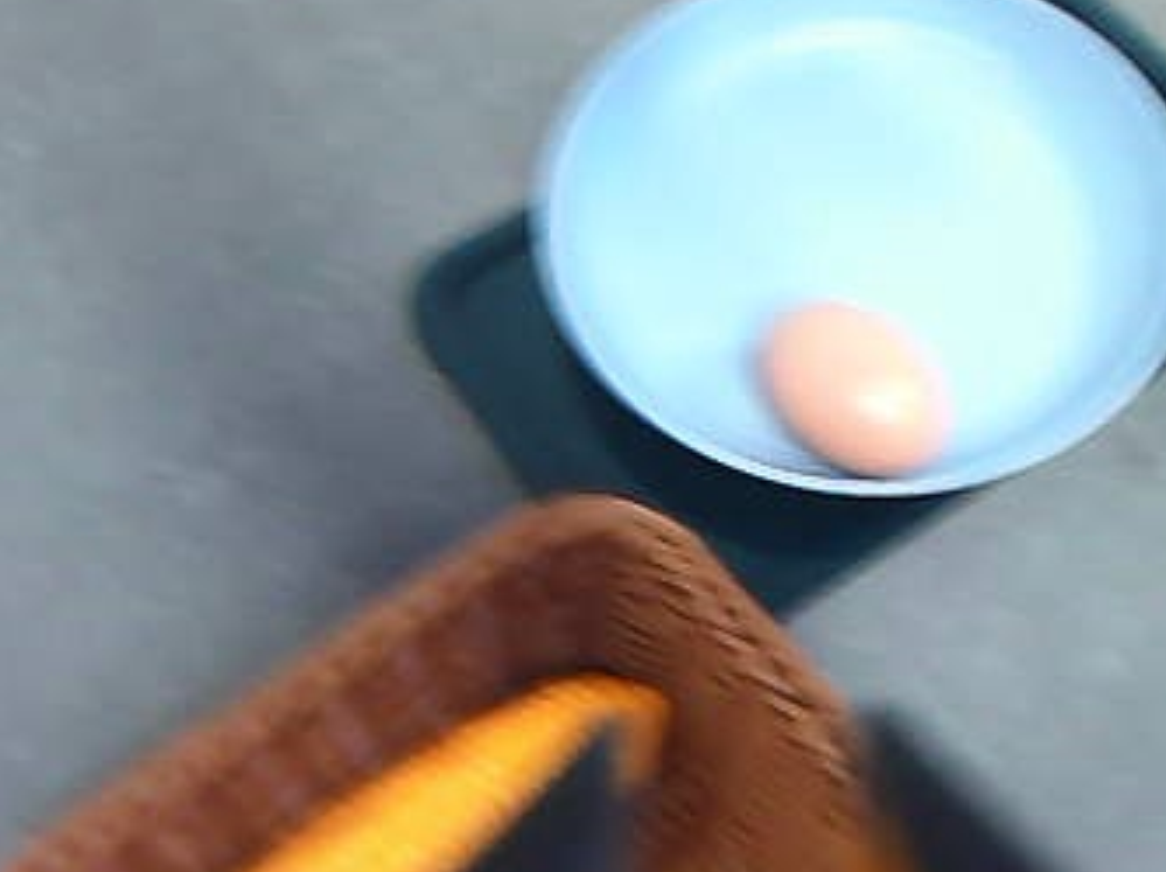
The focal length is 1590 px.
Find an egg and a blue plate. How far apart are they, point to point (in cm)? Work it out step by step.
Egg: at (852, 386), depth: about 45.6 cm
Blue plate: at (894, 138), depth: about 54.5 cm
Gap across the image: about 8.6 cm
Depth gap = 54.5 - 45.6 = 8.9 cm
Distance = sqrt(gap across the image^2 + depth gap^2) = sqrt(8.6^2 + 8.9^2) = 12.4 cm
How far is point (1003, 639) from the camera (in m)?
0.45
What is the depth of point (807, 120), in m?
0.55
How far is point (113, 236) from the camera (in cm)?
53.4
